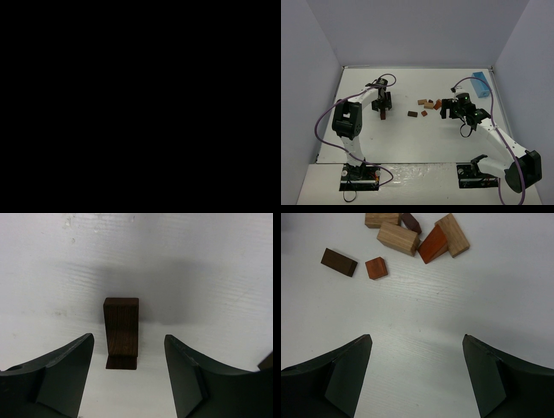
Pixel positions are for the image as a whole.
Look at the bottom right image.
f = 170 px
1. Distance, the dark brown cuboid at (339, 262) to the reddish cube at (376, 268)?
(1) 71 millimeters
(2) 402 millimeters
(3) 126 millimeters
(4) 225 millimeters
(1) 71 millimeters
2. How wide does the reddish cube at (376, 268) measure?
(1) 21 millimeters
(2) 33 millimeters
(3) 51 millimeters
(2) 33 millimeters
